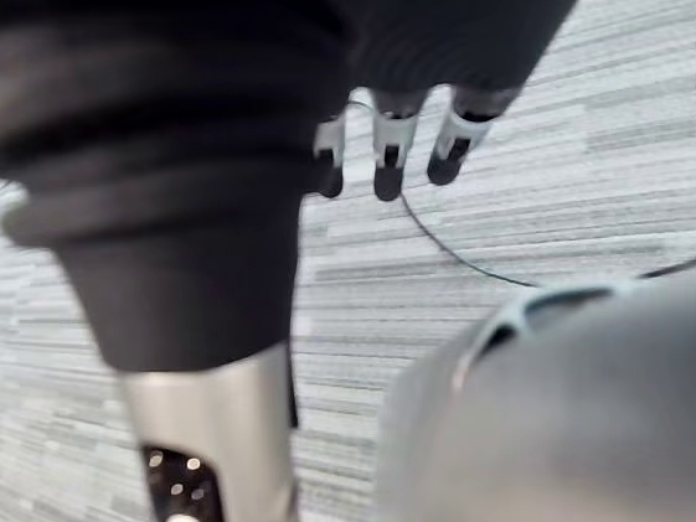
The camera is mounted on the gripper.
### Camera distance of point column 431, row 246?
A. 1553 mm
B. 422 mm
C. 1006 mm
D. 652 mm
D.

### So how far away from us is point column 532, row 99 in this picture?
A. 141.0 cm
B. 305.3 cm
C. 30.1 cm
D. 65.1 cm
D.

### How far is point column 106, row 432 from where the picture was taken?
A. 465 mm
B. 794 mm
B.

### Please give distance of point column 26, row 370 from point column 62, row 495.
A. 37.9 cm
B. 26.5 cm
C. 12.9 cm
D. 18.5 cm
A.

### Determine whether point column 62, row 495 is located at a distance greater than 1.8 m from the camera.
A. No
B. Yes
A.

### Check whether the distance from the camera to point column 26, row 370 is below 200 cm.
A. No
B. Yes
B.

